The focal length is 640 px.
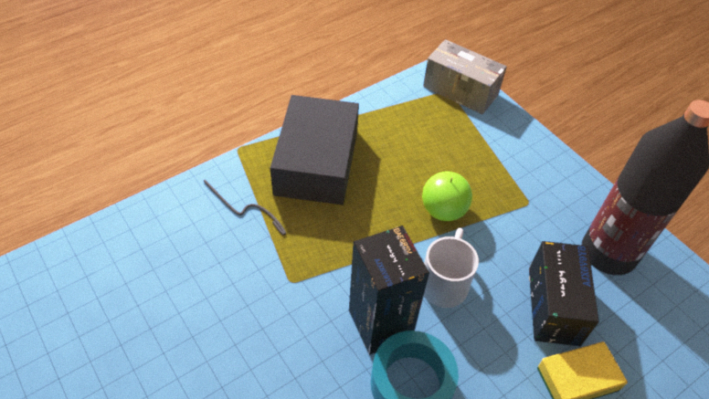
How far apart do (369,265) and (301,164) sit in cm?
29.0

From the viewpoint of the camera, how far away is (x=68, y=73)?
228.1 centimetres

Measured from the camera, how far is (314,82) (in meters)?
2.299

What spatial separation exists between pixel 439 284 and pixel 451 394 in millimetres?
154

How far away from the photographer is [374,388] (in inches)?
32.68

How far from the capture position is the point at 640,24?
101.43 inches

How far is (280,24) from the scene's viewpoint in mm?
2496

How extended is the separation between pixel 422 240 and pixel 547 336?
0.234 meters

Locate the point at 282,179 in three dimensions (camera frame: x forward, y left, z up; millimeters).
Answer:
(1009, 114, 32)

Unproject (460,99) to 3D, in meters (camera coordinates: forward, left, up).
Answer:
(1.188, -0.198, 0.186)

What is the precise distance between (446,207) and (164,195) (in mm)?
459

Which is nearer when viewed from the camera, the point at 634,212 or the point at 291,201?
the point at 634,212

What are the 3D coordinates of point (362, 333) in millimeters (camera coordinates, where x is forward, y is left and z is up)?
(886, -11, -187)

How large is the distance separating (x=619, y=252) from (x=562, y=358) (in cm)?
18.8

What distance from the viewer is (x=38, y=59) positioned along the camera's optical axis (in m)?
2.320

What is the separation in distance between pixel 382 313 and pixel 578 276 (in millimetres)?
293

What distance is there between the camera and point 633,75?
238.5cm

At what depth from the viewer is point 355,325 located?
91.0 centimetres

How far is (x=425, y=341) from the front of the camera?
33.50 inches
